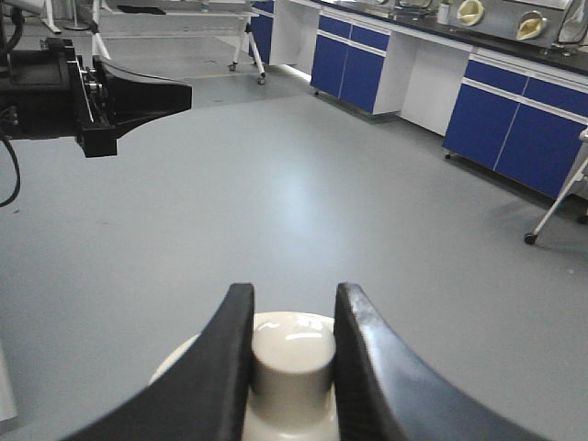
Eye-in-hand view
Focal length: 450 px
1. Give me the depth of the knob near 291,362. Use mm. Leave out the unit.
125
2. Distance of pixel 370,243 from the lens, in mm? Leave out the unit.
2030
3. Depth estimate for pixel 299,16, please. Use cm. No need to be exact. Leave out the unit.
429
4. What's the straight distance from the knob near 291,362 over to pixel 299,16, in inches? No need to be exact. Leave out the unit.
179
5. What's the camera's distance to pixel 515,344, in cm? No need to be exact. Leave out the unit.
159
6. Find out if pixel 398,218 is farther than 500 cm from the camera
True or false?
False.
